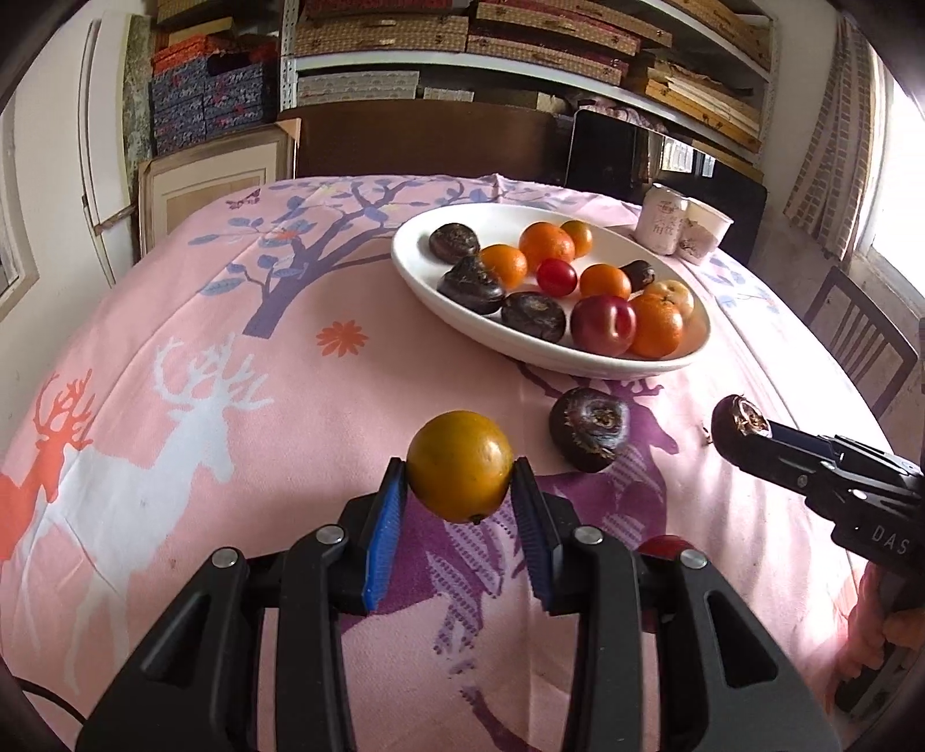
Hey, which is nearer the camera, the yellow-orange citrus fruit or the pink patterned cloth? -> The yellow-orange citrus fruit.
